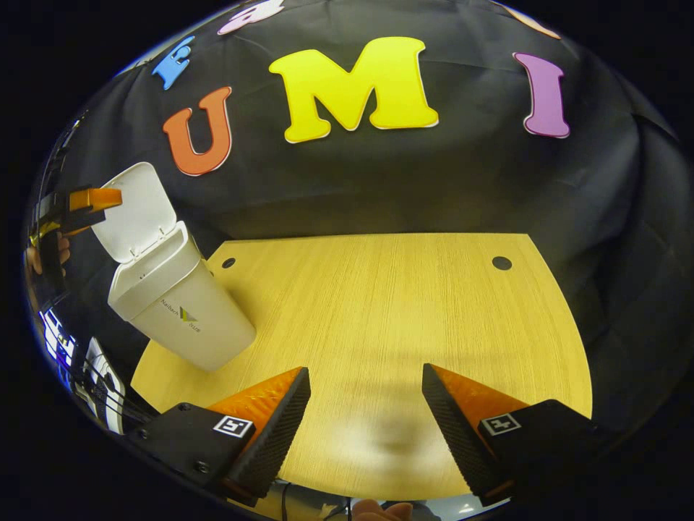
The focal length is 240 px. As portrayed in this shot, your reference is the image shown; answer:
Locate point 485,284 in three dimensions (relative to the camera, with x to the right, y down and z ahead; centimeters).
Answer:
(32.7, 6.1, 48.2)

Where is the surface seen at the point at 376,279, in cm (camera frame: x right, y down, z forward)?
(7.2, 5.3, 56.8)

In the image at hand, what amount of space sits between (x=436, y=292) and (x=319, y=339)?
0.927 ft

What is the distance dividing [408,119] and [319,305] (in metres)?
0.526

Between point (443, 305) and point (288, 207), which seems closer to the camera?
point (443, 305)

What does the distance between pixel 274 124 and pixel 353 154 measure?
0.232 metres

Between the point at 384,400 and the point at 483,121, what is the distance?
678mm

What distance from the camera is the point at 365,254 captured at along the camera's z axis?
0.658 meters

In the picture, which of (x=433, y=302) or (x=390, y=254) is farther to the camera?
(x=390, y=254)

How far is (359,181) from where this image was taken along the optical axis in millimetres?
572

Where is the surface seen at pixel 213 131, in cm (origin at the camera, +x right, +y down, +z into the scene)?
(-41.1, -43.8, 50.4)

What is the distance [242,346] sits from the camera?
1.499ft

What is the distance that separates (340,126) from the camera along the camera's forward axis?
1.516 feet

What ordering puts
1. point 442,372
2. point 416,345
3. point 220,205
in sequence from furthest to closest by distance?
point 220,205, point 416,345, point 442,372

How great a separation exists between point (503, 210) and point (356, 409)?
65.7cm

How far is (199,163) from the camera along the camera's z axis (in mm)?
586

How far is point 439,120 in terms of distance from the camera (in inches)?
15.75

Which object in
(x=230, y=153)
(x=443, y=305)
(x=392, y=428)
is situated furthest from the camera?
(x=230, y=153)

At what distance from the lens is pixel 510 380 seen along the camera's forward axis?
28.4 cm

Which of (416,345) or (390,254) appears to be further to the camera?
(390,254)

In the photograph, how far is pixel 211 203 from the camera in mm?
697

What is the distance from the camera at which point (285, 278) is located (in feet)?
2.101

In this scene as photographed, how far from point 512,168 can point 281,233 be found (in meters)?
0.727
